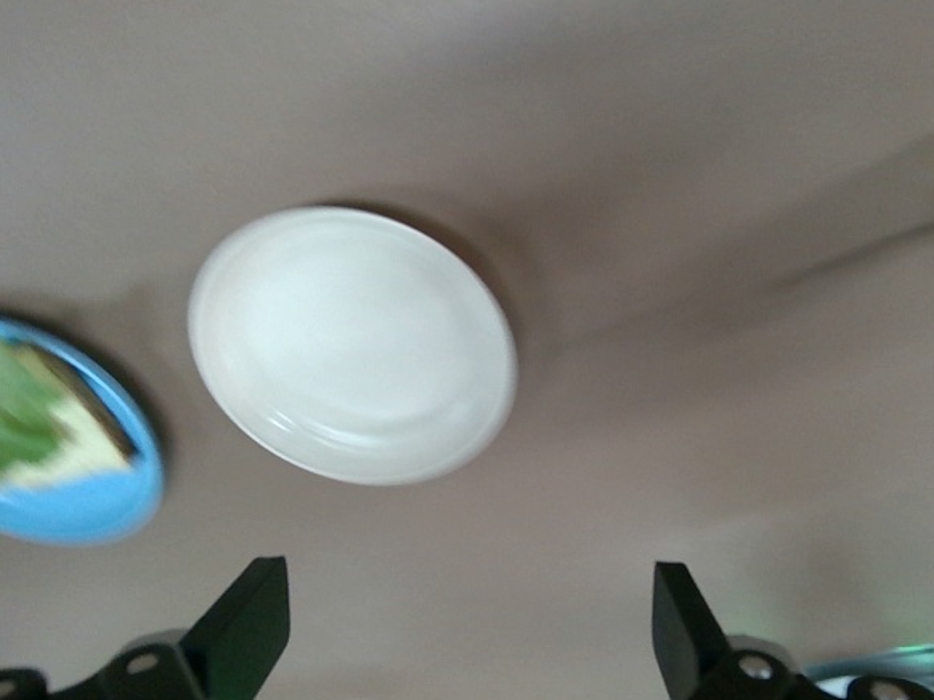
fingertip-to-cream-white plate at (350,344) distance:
26.8 centimeters.
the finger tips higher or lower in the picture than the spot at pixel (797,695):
Higher.
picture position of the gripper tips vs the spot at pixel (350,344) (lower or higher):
Lower.
